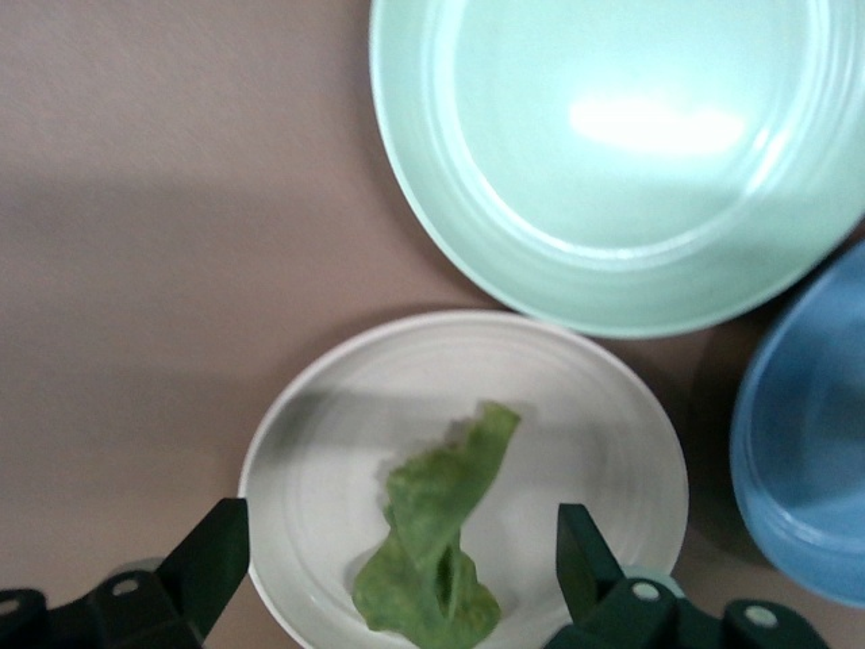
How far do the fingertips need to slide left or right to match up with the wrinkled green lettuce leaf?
Should be 0.1 in right.

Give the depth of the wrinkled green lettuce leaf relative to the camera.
Roughly 9.0 in.

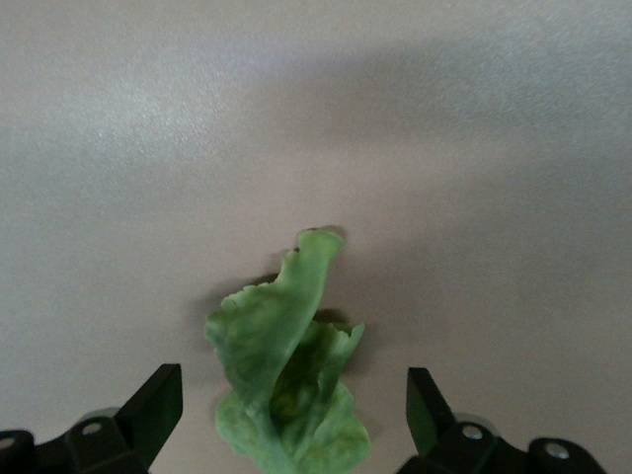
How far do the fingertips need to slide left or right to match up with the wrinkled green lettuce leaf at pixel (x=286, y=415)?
Should be 0.1 in left.

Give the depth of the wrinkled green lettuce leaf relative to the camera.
Roughly 5.9 in.

